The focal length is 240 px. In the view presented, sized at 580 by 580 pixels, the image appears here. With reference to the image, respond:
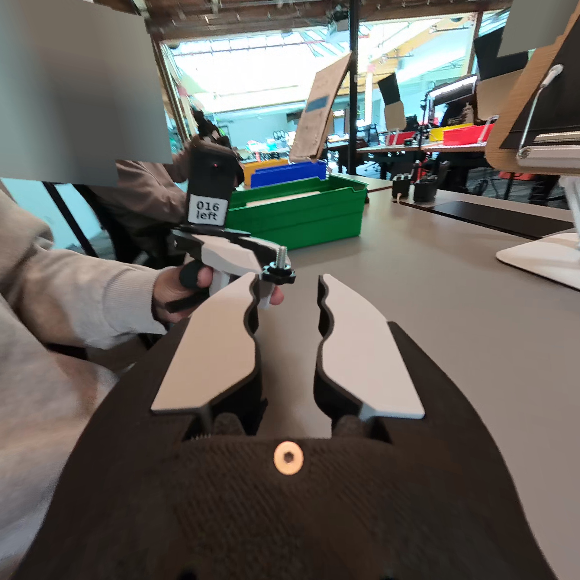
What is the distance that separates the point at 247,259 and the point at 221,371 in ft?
0.33

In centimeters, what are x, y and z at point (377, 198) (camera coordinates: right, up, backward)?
(27.5, 28.8, -76.5)

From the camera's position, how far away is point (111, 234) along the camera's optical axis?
102.2 centimetres

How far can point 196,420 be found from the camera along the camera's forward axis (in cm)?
6.2

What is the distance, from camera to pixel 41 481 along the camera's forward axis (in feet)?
0.53

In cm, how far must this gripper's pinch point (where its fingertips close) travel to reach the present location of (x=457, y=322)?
21.8

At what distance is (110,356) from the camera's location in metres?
1.29

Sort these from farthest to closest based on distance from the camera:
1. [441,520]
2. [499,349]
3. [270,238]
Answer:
[270,238] → [499,349] → [441,520]

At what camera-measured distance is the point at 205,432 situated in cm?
6.6

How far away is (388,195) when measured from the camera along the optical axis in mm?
781

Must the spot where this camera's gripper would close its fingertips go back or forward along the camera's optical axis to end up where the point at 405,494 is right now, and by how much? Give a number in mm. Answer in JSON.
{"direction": "back", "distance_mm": 100}

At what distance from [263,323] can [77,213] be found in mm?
4719

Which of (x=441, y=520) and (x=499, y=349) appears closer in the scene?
(x=441, y=520)

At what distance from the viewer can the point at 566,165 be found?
253mm

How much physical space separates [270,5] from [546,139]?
22.199 feet

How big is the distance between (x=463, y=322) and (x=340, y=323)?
0.24 m

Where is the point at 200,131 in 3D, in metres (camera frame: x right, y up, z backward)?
(-0.095, 0.169, -0.260)

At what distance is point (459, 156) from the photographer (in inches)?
71.85

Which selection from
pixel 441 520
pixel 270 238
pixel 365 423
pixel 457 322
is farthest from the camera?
pixel 270 238

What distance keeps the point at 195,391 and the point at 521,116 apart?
45.3cm

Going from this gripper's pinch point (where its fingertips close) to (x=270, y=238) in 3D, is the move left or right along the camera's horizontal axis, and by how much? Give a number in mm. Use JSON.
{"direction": "left", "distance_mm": 37}

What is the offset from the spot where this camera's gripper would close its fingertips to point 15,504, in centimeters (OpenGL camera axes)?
(-16.5, -13.6, 0.0)

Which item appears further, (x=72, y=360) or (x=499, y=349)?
(x=72, y=360)

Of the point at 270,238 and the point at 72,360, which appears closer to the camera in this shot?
the point at 72,360

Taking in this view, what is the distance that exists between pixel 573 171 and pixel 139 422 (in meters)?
0.41

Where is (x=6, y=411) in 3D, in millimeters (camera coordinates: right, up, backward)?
(-211, -91, -181)

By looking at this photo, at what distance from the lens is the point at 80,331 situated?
28.2cm
